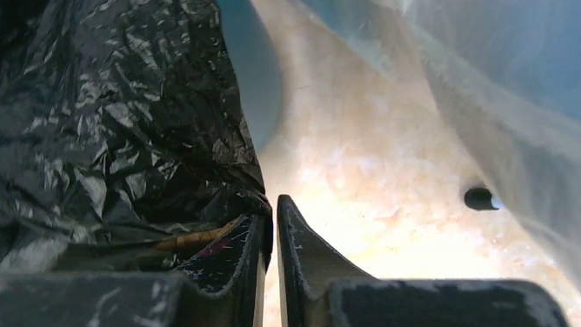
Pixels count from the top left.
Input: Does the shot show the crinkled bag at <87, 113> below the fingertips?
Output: No
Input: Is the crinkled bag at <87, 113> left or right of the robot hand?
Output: Left
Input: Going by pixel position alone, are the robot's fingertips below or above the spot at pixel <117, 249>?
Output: Above
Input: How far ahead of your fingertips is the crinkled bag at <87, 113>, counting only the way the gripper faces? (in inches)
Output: About 0.5 in
